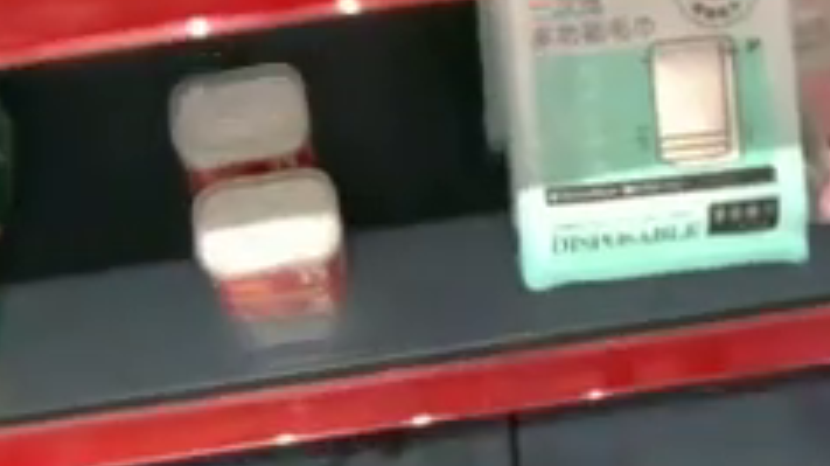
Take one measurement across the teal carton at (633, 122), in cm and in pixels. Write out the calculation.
Physical size ≈ 17.2 cm
Endpoints: (509, 136), (795, 105)
Apparent size = √((795 - 509)² + (136 - 105)²) = 288 px
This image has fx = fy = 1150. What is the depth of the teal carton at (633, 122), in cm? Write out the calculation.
Distance from the camera = focal length × physical size / apparent size = 1150 × 17.2 / 288 = 68.7 cm
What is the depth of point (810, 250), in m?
0.70
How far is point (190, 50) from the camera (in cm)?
80.0
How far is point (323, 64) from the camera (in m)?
0.79
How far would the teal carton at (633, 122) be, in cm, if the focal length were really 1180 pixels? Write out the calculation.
Distance from the camera = focal length × physical size / apparent size = 1180 × 17.2 / 288 = 70.5 cm
